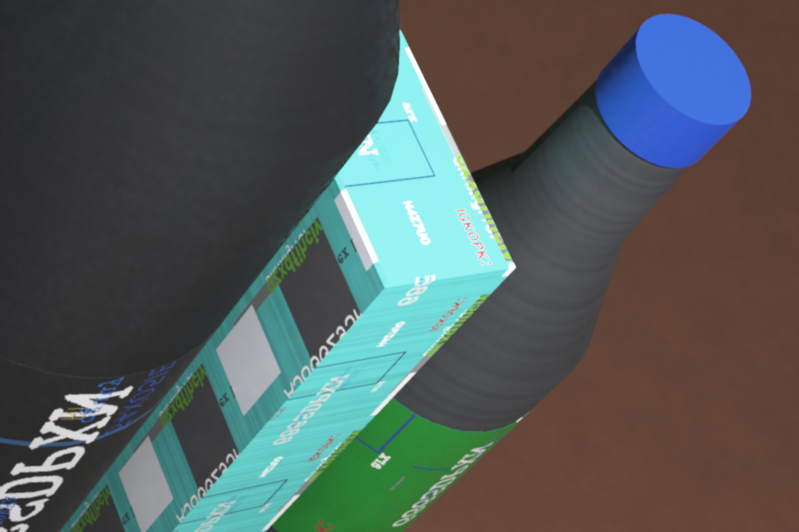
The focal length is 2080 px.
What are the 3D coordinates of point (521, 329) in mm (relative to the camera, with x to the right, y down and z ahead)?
(29, 15, 499)

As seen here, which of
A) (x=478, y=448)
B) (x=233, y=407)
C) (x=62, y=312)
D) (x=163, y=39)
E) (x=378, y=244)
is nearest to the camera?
(x=163, y=39)

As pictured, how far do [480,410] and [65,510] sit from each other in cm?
10.5

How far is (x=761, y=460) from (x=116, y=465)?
1552 millimetres

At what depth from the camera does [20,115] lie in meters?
0.376

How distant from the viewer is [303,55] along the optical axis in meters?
0.371

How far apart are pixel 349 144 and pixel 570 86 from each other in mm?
1827

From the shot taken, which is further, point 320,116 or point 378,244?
point 378,244

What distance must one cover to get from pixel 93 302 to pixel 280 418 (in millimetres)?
93

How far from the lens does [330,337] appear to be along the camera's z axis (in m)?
0.463

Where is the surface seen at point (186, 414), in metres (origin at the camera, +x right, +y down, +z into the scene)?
(-0.053, 0.037, 0.519)

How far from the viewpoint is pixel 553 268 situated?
1.605ft

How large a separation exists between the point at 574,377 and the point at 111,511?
56.83 inches

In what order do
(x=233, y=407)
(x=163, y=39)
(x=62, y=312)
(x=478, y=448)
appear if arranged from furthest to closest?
1. (x=478, y=448)
2. (x=233, y=407)
3. (x=62, y=312)
4. (x=163, y=39)

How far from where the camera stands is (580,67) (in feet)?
7.303

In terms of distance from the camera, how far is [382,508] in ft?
1.833

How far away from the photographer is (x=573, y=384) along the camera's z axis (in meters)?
1.976

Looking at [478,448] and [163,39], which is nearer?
[163,39]

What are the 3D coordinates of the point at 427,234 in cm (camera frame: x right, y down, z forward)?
(0.6, -0.7, 45.7)

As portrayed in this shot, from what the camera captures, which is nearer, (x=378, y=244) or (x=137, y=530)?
(x=378, y=244)

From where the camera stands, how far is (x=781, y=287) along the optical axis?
7.177 feet

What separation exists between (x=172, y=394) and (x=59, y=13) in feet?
0.579

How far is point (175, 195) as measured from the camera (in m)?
0.381
